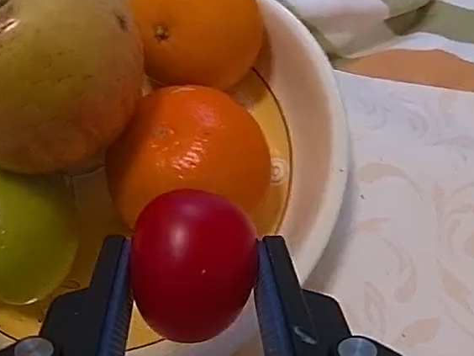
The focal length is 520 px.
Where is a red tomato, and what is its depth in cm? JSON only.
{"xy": [196, 252], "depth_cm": 10.9}
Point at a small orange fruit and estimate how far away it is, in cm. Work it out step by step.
Position in the image: (191, 135)
Opposite edges: (106, 161), (266, 143)
Apparent size = √((266 - 106)² + (161 - 143)²) = 161 px
Actual size ≈ 5.5 cm
Distance = focal length · actual size / apparent size = 520 · 5.5 / 161 = 17.8 cm
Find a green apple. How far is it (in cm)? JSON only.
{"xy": [0, 230], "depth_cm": 15.4}
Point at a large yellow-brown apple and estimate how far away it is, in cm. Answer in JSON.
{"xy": [32, 39], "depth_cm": 13.1}
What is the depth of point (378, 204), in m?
0.198
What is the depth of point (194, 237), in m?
0.110
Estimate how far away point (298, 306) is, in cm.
8.7
